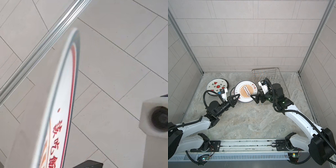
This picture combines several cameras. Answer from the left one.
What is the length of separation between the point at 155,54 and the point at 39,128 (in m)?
0.810

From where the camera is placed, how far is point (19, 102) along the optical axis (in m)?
0.850

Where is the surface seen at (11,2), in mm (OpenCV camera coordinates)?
(-201, -220, 664)

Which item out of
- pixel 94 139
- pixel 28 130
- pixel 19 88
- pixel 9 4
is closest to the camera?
pixel 28 130

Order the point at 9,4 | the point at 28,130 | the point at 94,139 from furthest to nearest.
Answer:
the point at 94,139 → the point at 9,4 → the point at 28,130

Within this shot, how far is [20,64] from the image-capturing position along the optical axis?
0.858m

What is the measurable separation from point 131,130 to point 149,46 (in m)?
0.248

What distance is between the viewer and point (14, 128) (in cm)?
81.9

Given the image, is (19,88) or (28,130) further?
(19,88)

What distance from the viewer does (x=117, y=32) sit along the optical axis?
34.93 inches

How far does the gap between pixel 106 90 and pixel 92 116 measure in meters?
0.090

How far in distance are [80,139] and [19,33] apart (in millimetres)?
388

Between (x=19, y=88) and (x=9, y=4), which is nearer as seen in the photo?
(x=9, y=4)

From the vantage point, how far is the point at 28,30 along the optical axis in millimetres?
790

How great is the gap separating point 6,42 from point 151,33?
442 mm

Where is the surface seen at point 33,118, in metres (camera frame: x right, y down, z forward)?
(-0.015, 0.010, 0.074)

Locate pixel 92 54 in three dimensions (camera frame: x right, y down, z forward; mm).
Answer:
(19, -92, 877)

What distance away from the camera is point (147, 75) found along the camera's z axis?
83.3cm

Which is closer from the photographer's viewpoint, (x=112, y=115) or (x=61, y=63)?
(x=61, y=63)

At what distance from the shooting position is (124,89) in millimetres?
827

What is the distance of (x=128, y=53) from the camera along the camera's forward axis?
33.92 inches

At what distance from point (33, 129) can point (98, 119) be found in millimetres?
742

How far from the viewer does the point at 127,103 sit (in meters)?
0.813
